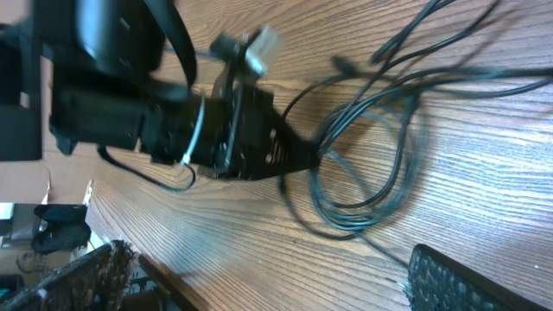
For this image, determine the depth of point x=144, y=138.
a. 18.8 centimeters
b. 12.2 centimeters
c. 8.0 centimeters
a. 18.8 centimeters

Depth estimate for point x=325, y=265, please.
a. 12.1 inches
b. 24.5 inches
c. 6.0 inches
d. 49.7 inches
a. 12.1 inches

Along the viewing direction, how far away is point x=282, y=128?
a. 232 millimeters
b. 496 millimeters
a. 232 millimeters

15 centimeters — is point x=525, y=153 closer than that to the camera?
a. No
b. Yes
a. No

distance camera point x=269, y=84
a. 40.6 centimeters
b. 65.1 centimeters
a. 40.6 centimeters

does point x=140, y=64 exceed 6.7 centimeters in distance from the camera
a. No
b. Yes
b. Yes

